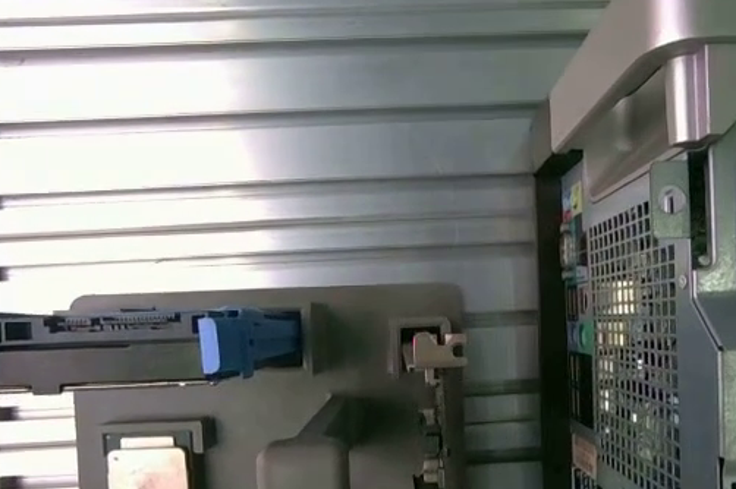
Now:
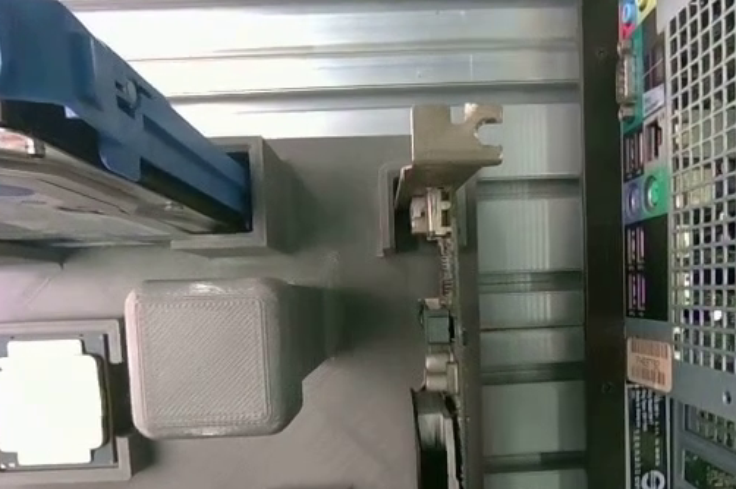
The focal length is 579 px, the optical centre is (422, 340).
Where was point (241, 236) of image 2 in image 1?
[294, 369]
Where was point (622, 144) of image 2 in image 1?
[566, 293]
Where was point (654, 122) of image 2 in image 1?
[583, 289]
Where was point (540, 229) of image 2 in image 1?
[509, 348]
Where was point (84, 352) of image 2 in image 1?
[175, 445]
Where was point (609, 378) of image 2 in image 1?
[559, 461]
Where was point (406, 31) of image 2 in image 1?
[409, 206]
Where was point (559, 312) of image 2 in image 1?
[524, 409]
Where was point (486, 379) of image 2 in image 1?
[470, 459]
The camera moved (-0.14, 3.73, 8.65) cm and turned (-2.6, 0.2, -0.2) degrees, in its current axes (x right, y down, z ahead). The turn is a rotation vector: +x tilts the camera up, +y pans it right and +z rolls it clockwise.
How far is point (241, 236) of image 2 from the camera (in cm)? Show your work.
Same point in image 1: (294, 369)
Lens distortion: small
With the camera's turn undone = (294, 369) rotated by (2.6, -0.2, 0.2) degrees = (292, 342)
Disparity in y = 342 - 236 = 106 px
Pixels from centre = 342 - 340 = 2 px
Depth = (focal length * move down - pixels from centre * move ahead) / disparity = (579 * 3.73 - 2 * 8.65) / 106 = (2159.67 - 17.3) / 106 = 2142.37 / 106 = 20.2 cm
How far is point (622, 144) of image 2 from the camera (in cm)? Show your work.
Same point in image 1: (566, 293)
Lens distortion: small
With the camera's turn undone = (566, 293) rotated by (2.6, -0.2, 0.2) degrees = (565, 267)
Disparity in y = 267 - 144 = 123 px
Pixels from centre = 267 - 340 = -73 px
Depth = (focal length * move down - pixels from centre * move ahead) / disparity = (579 * 3.73 - (-73) * 8.65) / 123 = (2159.67 - (-631.45)) / 123 = 2791.12 / 123 = 22.7 cm
